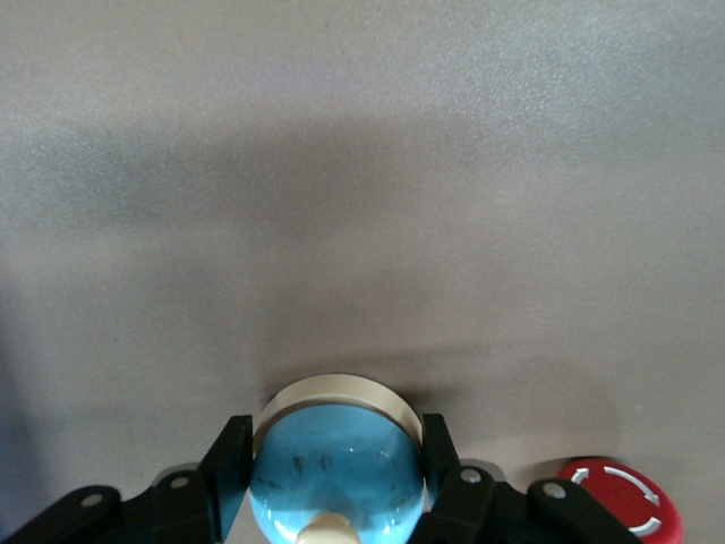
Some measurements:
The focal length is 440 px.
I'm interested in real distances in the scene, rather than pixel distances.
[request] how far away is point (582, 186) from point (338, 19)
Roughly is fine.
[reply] 9 centimeters.
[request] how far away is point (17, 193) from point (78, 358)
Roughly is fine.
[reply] 6 centimeters.
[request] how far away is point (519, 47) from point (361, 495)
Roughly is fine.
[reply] 14 centimeters.
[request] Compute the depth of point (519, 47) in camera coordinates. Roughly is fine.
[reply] 12 centimeters.
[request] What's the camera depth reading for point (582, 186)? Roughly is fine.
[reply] 13 centimeters.
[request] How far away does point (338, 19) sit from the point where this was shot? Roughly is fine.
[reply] 12 centimeters.
